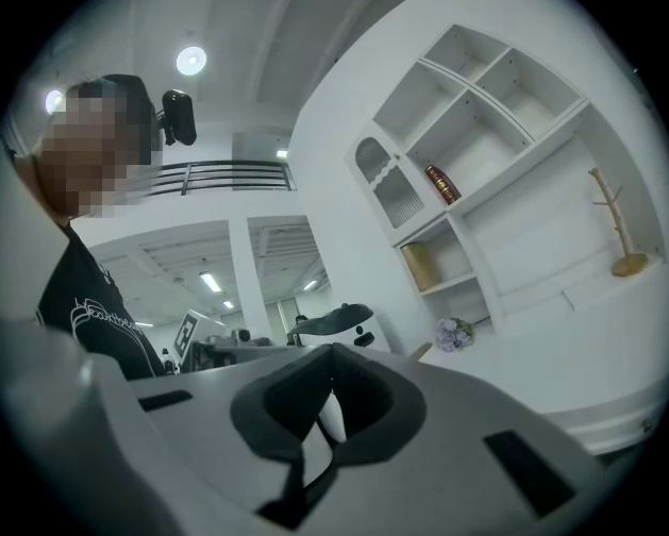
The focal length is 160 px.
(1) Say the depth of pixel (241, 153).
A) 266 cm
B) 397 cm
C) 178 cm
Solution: A
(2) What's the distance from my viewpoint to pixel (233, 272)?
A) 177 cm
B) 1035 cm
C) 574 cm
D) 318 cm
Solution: D
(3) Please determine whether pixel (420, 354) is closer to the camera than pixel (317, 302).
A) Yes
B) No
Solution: A
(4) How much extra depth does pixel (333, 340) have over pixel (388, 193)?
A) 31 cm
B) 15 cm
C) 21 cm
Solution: B
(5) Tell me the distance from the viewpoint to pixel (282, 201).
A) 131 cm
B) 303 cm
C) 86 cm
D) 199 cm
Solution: D
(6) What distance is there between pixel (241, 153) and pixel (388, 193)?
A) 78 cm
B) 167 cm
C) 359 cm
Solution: C
